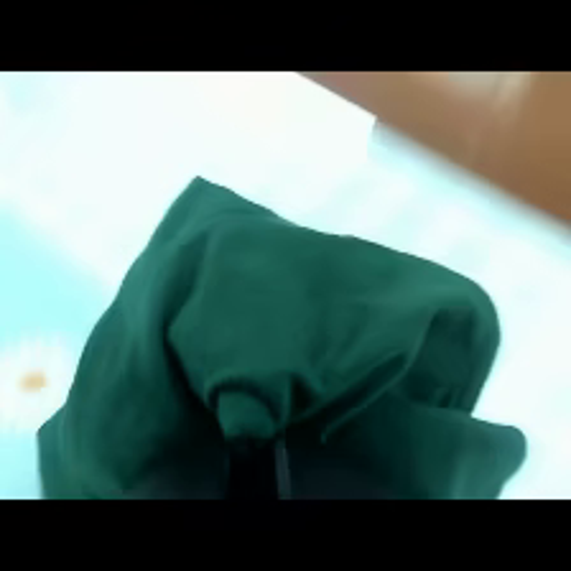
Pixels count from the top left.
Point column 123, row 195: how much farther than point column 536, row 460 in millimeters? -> Estimated 168 millimeters.
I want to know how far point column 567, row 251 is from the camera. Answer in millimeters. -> 586 millimeters, roughly.
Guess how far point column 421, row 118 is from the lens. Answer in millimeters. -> Somewhere near 655 millimeters.
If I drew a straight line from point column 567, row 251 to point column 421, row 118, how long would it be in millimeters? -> 211 millimeters
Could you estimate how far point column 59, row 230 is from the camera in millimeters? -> I'd say 680 millimeters.
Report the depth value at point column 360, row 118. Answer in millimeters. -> The camera is 674 millimeters from point column 360, row 118.
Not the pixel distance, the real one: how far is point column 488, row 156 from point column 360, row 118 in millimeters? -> The distance is about 147 millimeters.
